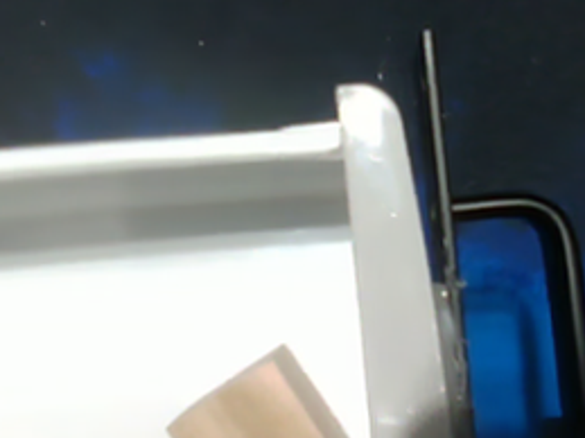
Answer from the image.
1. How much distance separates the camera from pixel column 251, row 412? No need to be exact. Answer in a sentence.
The camera sees pixel column 251, row 412 at a depth of 24 centimetres.
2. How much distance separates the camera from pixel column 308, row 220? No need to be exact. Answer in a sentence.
The camera sees pixel column 308, row 220 at a depth of 28 centimetres.
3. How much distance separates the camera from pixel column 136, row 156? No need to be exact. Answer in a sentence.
The camera sees pixel column 136, row 156 at a depth of 19 centimetres.
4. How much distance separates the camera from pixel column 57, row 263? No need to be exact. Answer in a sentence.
The camera sees pixel column 57, row 263 at a depth of 27 centimetres.
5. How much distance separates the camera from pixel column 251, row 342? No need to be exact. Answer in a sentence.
The camera sees pixel column 251, row 342 at a depth of 28 centimetres.
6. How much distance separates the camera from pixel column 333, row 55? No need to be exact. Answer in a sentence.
The camera sees pixel column 333, row 55 at a depth of 37 centimetres.
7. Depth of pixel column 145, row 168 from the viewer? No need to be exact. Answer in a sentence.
The camera is separated from pixel column 145, row 168 by 19 centimetres.
